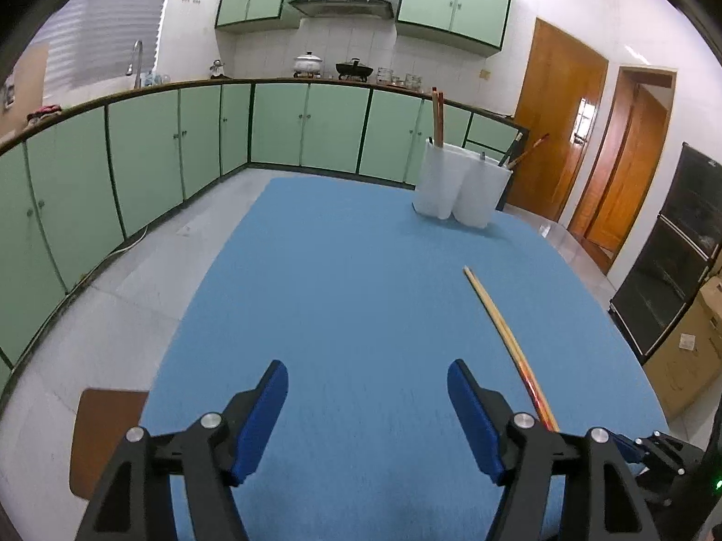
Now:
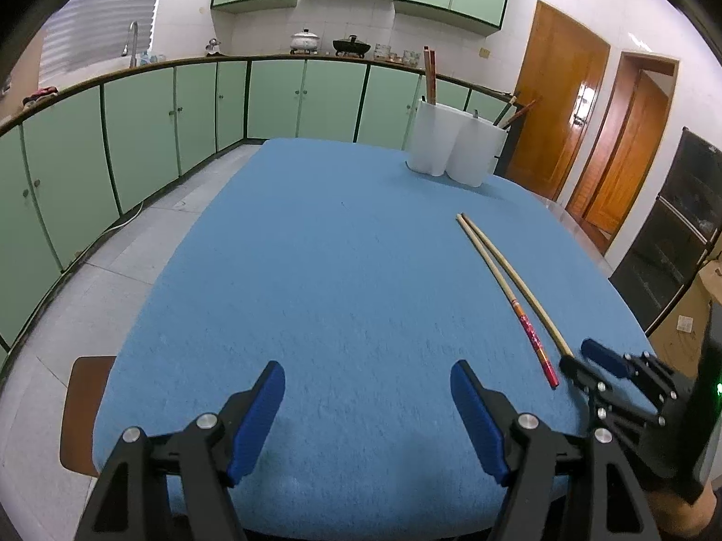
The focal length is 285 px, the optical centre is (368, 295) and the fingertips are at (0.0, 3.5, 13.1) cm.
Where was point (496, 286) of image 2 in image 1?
[499, 339]
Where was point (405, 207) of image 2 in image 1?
[412, 260]
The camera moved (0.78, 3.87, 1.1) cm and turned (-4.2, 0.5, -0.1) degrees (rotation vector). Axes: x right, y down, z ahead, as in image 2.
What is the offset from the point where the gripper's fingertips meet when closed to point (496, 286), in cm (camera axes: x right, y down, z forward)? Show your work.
In image 1: (499, 339)
Lens distortion: too large to triangulate
Depth ≈ 25.1 cm
Right of the camera ≈ 12.2 cm
Down from the camera ≈ -0.8 cm
Offset = (right, down, depth) - fingertips = (12.2, -0.8, 25.1) - (0.0, 3.5, 13.1) = (12.2, -4.3, 12.0) cm
Between the fingers? no
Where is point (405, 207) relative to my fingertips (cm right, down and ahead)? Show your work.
In image 1: (412, 260)
Lens distortion: too large to triangulate
Depth ≈ 33.1 cm
Right of the camera ≈ 4.5 cm
Down from the camera ≈ -10.7 cm
Offset = (right, down, depth) - fingertips = (4.5, -10.7, 33.1) - (0.0, 3.5, 13.1) = (4.5, -14.2, 20.0) cm
Between the fingers? no
